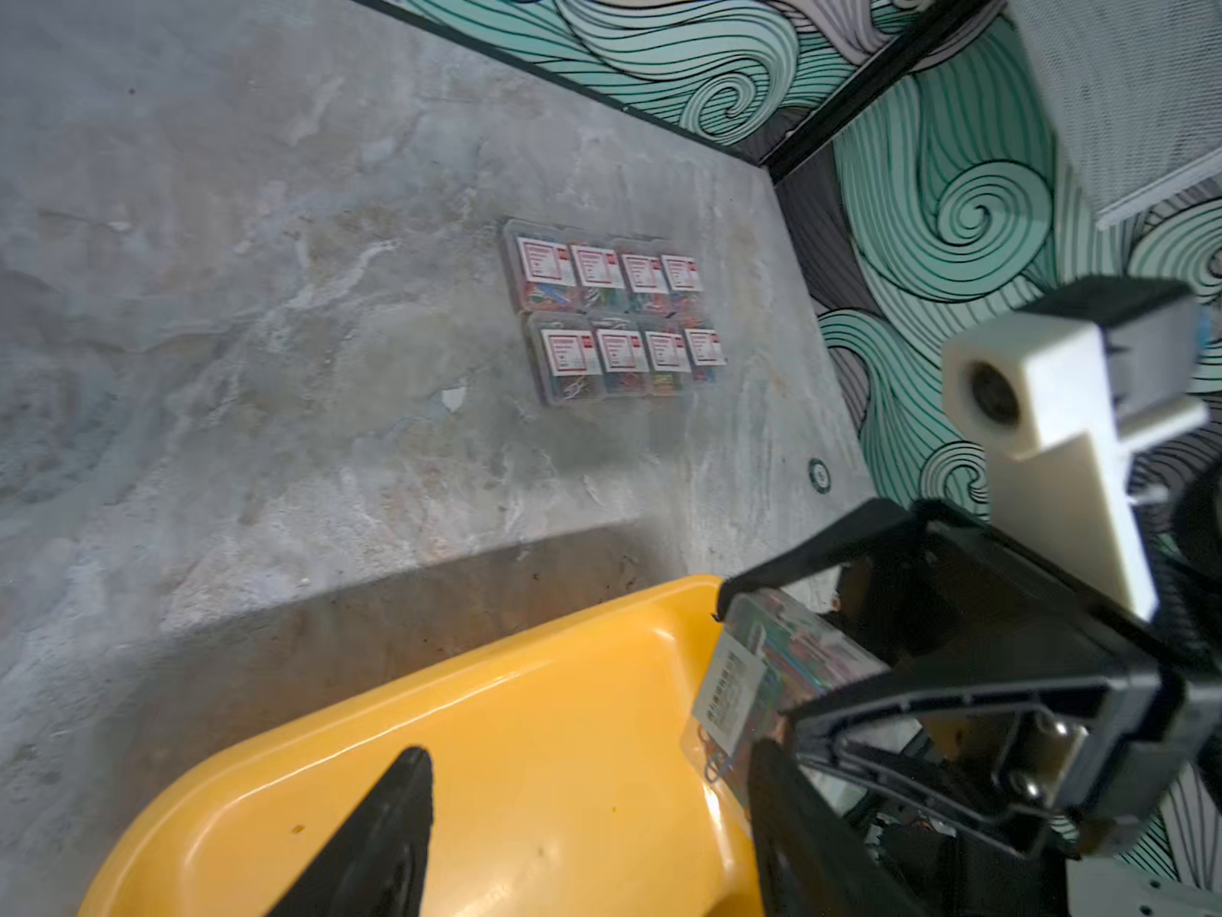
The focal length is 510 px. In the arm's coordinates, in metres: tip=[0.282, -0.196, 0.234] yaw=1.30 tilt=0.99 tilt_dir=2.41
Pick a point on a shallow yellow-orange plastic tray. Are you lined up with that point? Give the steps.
Shallow yellow-orange plastic tray: pixel (581, 823)
Going straight down, the gripper lands at: (383, 721)
Offset right in the picture ≈ 0.141 m
Offset up in the picture ≈ -0.060 m
Picture right, in the arm's axes = (cos(yaw), sin(yaw)) = (cos(1.30), sin(1.30)) = (0.267, 0.964)
Picture up, in the arm's axes = (-sin(yaw), cos(yaw)) = (-0.964, 0.267)
Move = offset right * picture right + offset up * picture up = 0.141 * (0.267, 0.964) + (-0.060) * (-0.964, 0.267) = (0.095, 0.120) m
Target = tip + move = (0.282, -0.196) + (0.095, 0.120) = (0.377, -0.076) m
Distance to move = sqrt(0.095^2 + 0.120^2) = 0.153 m
Lined up (within 0.02 m)? 0.153 >= 0.02, so no
